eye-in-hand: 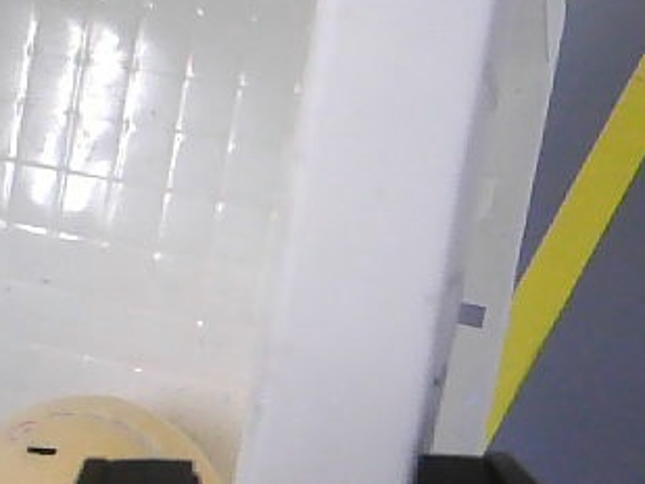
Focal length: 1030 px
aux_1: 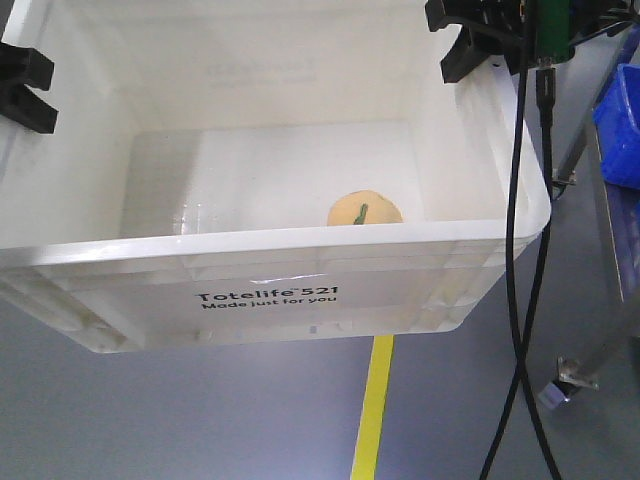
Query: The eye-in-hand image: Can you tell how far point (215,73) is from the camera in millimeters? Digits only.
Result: 335
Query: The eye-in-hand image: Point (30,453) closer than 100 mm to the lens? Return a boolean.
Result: false
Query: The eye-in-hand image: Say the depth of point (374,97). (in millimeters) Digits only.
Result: 91
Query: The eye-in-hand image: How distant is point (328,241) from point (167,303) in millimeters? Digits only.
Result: 251
